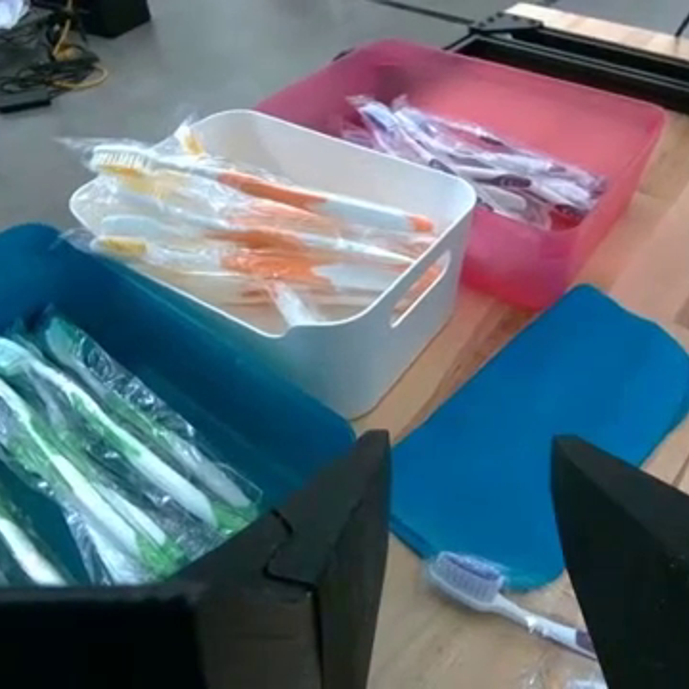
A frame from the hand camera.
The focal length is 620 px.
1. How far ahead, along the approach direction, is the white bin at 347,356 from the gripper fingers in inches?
About 6.8 inches, forward only.
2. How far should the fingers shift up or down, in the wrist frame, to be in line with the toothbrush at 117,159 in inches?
1.5 inches up.
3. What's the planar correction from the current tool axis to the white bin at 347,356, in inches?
It's 1.7 inches to the left and 1.8 inches down.
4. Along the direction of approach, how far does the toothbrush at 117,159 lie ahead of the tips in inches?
I'd say 9.4 inches.
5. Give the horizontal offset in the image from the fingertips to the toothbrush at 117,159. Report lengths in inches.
Looks like 6.5 inches to the left.
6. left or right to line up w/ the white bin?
Looks like left.
